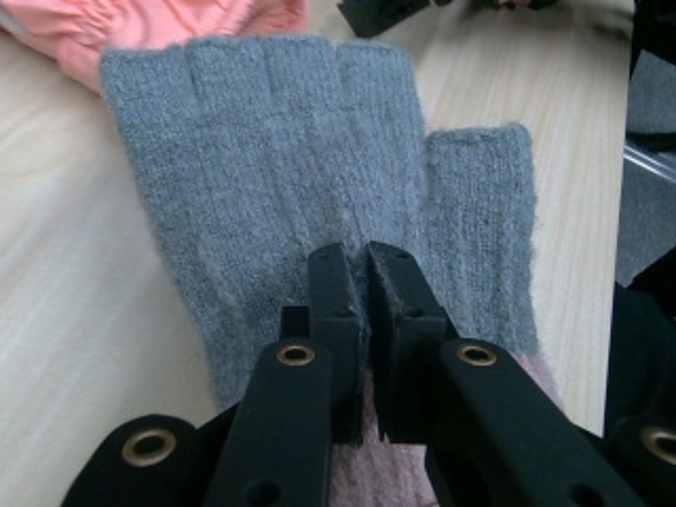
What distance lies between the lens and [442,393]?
0.07 m

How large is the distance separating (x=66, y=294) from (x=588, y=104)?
11.09 inches

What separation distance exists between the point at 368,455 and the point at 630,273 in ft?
3.89

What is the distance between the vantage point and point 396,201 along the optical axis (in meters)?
0.13

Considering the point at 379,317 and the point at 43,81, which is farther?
the point at 43,81

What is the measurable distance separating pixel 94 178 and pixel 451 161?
133 mm

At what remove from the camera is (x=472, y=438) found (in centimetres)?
6.2

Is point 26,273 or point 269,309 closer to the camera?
point 269,309

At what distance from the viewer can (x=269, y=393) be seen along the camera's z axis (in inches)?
2.46

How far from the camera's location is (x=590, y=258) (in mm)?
220

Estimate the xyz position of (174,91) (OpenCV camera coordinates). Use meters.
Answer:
(-0.042, -0.042, 0.117)

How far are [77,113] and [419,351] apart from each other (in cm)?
17.6

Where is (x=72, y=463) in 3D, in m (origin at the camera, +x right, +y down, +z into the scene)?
(-0.081, 0.064, 0.135)

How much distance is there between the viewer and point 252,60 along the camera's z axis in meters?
0.13

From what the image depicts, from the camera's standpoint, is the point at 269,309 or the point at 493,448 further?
the point at 269,309

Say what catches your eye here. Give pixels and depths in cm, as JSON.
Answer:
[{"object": "grey knit glove", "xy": [292, 159], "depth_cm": 12.2}]

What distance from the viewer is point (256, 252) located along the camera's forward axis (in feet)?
0.38

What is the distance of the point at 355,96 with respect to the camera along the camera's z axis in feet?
0.45
